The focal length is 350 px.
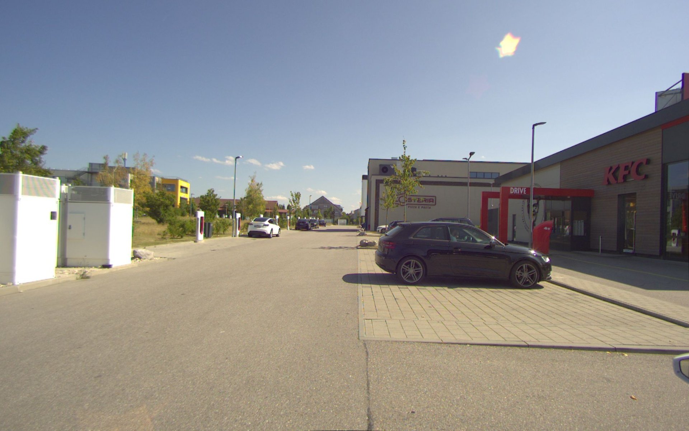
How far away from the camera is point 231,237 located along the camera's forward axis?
25.0 meters

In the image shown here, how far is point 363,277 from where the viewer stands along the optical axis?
8551mm

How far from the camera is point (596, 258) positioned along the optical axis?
1390 centimetres

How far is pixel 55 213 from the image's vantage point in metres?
10.1

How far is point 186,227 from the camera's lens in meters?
24.4

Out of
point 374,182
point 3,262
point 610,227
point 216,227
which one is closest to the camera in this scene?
point 3,262

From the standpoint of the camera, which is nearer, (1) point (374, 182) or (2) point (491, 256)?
(2) point (491, 256)

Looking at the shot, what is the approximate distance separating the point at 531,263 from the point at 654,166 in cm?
1271

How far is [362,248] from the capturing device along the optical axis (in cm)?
1645

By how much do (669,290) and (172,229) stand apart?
27.3m

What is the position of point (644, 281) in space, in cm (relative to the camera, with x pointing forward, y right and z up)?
(894, 752, -153)

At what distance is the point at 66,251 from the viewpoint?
33.3 ft

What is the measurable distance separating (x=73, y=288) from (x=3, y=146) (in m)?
17.8

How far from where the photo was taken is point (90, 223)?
10.1 metres

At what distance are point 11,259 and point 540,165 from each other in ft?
93.4

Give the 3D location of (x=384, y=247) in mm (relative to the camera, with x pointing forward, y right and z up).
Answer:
(8183, 867, -646)

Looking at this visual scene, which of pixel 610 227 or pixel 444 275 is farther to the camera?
pixel 610 227

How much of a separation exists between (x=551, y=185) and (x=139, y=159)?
50.1 meters

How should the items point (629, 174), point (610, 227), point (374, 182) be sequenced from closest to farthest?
point (629, 174)
point (610, 227)
point (374, 182)

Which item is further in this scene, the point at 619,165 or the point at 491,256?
the point at 619,165

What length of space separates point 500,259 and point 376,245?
282cm

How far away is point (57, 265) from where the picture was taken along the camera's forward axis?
9.77 metres

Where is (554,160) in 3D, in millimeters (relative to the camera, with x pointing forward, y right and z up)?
(24100, 14179, 3814)
